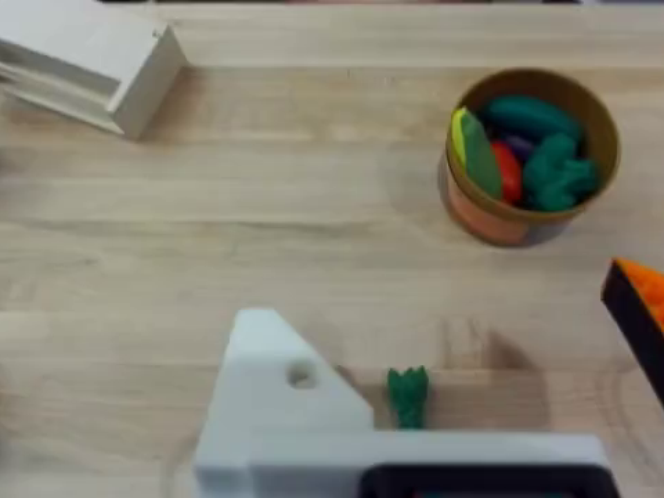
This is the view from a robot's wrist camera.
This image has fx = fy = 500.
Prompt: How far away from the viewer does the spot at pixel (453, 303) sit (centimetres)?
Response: 45.9 centimetres

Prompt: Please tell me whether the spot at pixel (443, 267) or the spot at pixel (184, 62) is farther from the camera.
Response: the spot at pixel (184, 62)

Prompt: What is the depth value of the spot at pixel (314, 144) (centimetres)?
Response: 52.7 centimetres

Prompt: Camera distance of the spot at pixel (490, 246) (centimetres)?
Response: 47.4 centimetres

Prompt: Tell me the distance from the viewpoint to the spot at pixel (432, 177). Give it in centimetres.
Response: 50.3 centimetres

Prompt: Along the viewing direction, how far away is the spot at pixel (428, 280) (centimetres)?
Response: 46.8 centimetres

